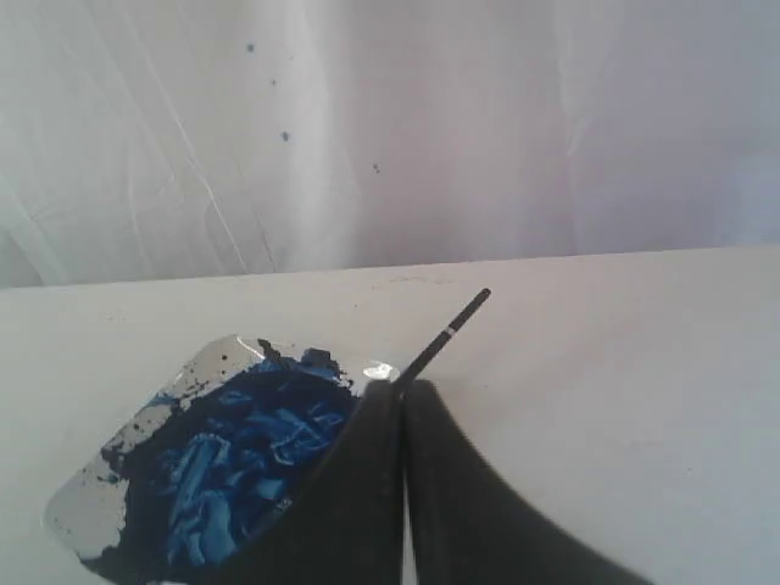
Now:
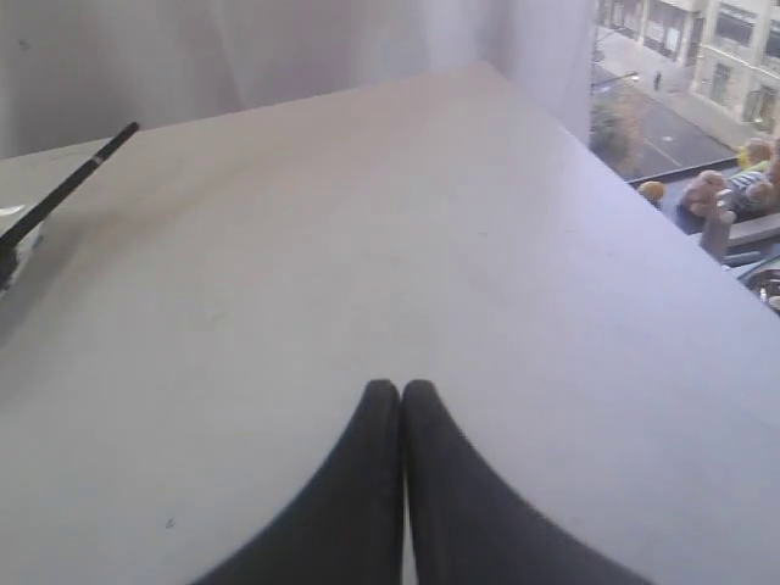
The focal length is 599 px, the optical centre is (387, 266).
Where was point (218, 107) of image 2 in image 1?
[554, 243]
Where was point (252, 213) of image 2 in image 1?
[613, 448]
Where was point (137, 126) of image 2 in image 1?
[487, 292]
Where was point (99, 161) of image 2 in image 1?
[451, 332]
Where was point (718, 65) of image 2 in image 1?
out of view
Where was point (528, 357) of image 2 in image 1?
out of view
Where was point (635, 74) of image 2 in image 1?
out of view
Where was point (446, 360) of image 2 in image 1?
out of view
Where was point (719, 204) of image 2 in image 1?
out of view
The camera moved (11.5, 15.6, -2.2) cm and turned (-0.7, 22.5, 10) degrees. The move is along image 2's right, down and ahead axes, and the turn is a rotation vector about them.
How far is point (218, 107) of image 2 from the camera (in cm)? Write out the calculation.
Same point in image 1: (554, 243)
Lens distortion: small
Without the rotation = (554, 243) rotated by (0.7, -22.5, -10) degrees = (309, 229)
Shift in y = 229 − 107 = 122 px
Pixels from centre = 229 − 266 = -37 px
Depth = (focal length × move down − pixels from centre × move ahead) / shift = (599 × 15.6 − (-37) × (-2.2)) / 122 = (9344.4 − 81.4) / 122 = 9263 / 122 = 75.9 cm
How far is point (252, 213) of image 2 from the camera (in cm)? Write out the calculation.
Same point in image 1: (613, 448)
Lens distortion: small
Without the rotation = (613, 448) rotated by (0.7, -22.5, -10) degrees = (394, 408)
Shift in y = 408 − 213 = 195 px
Pixels from centre = 408 − 266 = 142 px
Depth = (focal length × move down − pixels from centre × move ahead) / shift = (599 × 15.6 − 142 × (-2.2)) / 195 = (9344.4 − (-312.4)) / 195 = 9656.8 / 195 = 49.5 cm
